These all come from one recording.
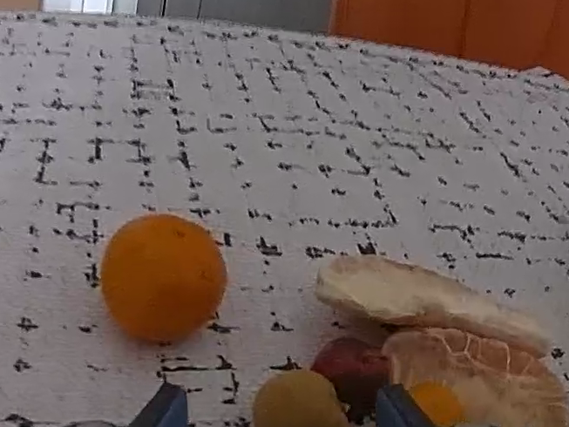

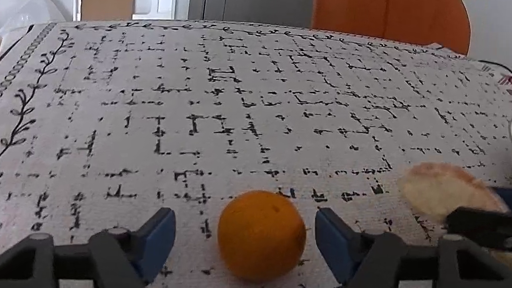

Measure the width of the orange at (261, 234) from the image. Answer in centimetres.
3.9
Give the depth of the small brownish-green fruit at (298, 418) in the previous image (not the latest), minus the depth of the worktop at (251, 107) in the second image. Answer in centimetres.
-10.7
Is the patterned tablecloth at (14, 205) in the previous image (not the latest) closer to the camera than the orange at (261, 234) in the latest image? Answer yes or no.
No
